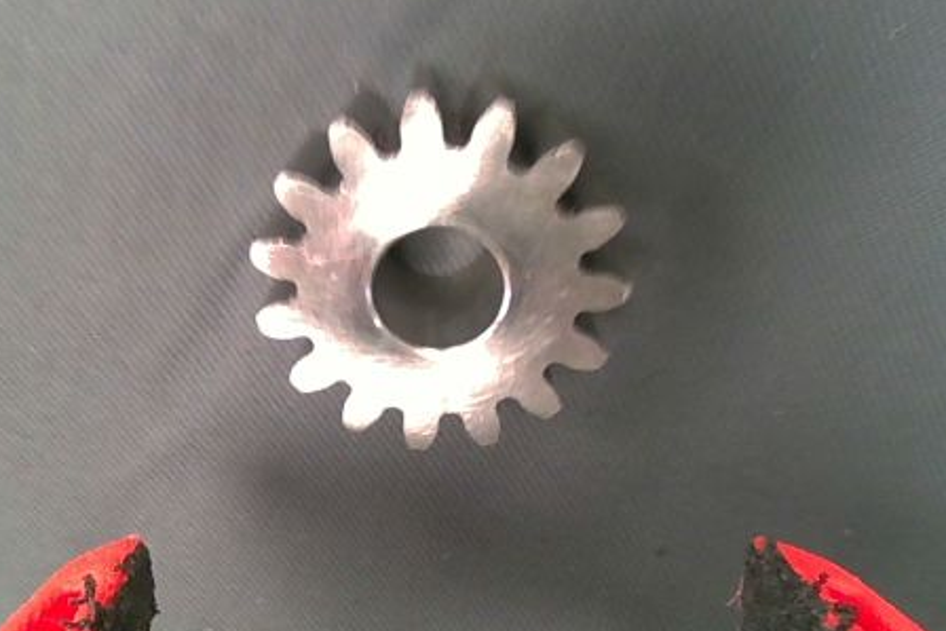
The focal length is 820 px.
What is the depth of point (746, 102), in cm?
10.2
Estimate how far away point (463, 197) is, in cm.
8.8
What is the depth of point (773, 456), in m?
0.125
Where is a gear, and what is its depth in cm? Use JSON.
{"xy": [436, 182], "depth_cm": 8.7}
